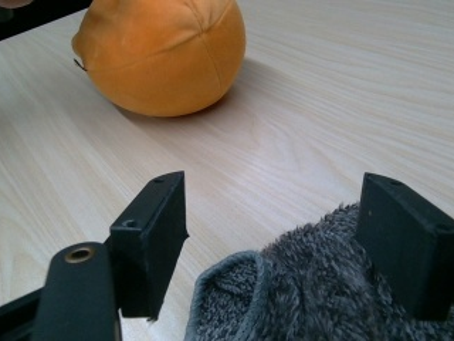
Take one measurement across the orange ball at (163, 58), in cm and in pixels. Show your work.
Real size ≈ 12.6 cm
Edges: (80, 58), (243, 58)
Size in the image = 243 - 80 = 163 px
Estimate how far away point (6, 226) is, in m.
0.207
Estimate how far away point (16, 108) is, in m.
0.319
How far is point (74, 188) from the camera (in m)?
0.224
